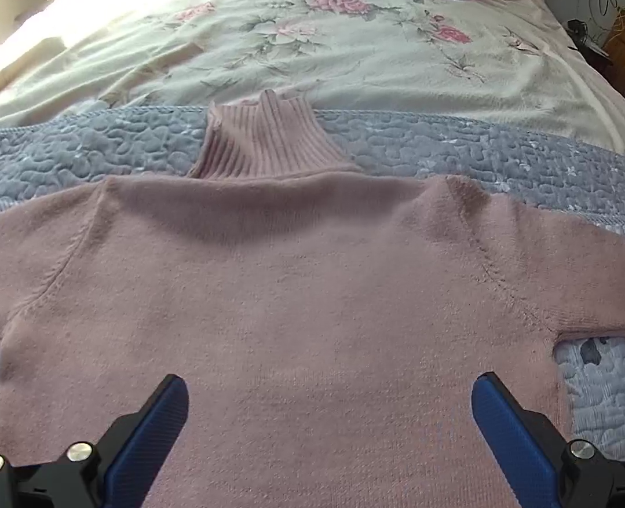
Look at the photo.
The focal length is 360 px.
what depth is the spot at (595, 424) at
[1] 0.129 m
[2] 0.199 m
[3] 0.084 m
[2] 0.199 m
Can you tell if the spot at (438, 176) is closer to the camera than the spot at (570, 382)?
[1] Yes
[2] No
[2] No
what depth is the spot at (91, 362) at
[1] 0.314 m
[2] 0.218 m
[2] 0.218 m
Could you check which is nearer to the camera, the spot at (288, 160) or the spot at (346, 48)?
[1] the spot at (288, 160)
[2] the spot at (346, 48)
[1] the spot at (288, 160)
What's the depth to the spot at (443, 332)?
[1] 0.152 m
[2] 0.089 m
[3] 0.052 m
[4] 0.259 m
[4] 0.259 m
Estimate, in the real 3D scene, the distance from the spot at (346, 48) to the spot at (91, 362).
[1] 0.570 m
[2] 0.171 m
[3] 0.094 m
[4] 0.312 m
[1] 0.570 m
Next, the distance between the spot at (570, 382) and the spot at (288, 160).
[1] 2.906 m
[2] 0.693 m
[3] 1.419 m
[4] 0.339 m
[4] 0.339 m
